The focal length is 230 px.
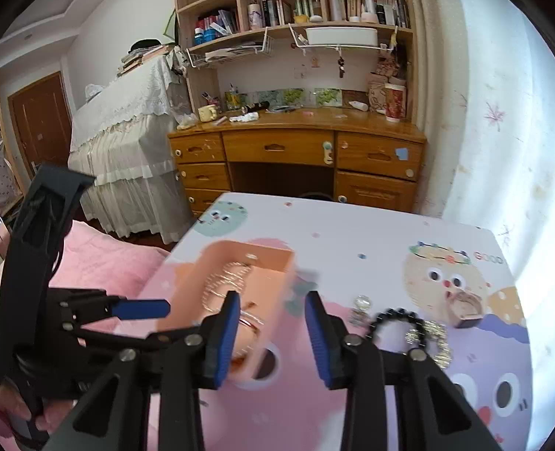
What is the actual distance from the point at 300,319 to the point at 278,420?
0.434 ft

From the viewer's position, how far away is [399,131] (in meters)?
0.70

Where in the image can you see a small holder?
(464,309)

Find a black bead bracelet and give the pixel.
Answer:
(396, 314)

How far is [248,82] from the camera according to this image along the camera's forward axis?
3.994ft

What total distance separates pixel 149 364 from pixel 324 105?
1.39m

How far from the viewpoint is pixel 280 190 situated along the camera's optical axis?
1.13 m

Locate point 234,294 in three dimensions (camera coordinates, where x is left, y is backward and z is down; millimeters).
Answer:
(23, -114, 36)

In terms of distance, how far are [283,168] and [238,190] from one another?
0.886ft

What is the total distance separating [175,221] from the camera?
1323 mm

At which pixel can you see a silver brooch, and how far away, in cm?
[361, 305], 27.1 cm

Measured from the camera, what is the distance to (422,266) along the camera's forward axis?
0.31 m

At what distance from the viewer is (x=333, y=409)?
171 millimetres

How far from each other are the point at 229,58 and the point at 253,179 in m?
0.68

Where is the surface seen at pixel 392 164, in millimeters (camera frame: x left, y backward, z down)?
(-431, -750, -234)

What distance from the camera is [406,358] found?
0.208 feet

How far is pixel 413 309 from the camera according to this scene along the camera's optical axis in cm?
25.3

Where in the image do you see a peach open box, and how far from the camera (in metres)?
[271,257], 0.318 metres

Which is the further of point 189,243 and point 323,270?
point 189,243

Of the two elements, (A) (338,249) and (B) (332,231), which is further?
(B) (332,231)

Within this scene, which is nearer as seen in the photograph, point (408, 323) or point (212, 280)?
point (408, 323)
